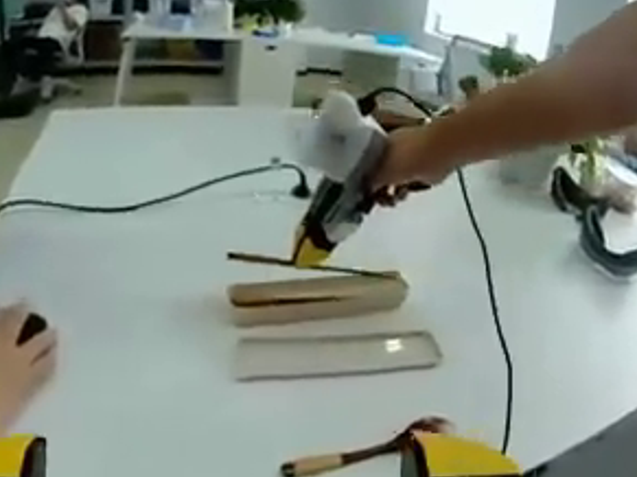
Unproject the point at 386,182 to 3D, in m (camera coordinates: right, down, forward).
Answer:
(0.068, -0.054, 0.452)

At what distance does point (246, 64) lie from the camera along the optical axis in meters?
3.019

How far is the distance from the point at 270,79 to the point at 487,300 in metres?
2.794

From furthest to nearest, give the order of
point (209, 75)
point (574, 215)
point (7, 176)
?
point (209, 75) > point (7, 176) > point (574, 215)

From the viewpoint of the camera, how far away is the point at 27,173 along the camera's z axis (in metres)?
0.763

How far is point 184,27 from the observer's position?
10.113 ft

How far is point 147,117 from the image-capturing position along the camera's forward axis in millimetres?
1137

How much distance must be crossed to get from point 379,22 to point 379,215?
5.279 metres

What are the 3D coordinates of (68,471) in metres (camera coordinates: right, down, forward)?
(-0.204, 0.204, 0.318)

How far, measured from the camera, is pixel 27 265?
0.537 metres

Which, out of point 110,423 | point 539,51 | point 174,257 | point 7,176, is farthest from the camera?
point 539,51

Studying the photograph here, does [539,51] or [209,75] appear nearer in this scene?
[539,51]

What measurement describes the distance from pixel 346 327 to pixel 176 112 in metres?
0.877

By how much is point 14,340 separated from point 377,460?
0.369 meters

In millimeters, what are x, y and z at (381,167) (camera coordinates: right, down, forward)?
(63, -68, 445)

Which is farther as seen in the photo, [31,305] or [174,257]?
[174,257]

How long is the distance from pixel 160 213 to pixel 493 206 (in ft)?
2.221

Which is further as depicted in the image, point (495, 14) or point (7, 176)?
point (495, 14)

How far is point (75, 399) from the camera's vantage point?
0.385 metres

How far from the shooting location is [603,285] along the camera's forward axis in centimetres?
74.3

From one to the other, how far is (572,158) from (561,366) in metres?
0.733

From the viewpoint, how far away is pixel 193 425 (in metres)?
0.394

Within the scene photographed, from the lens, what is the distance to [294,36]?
123.91 inches
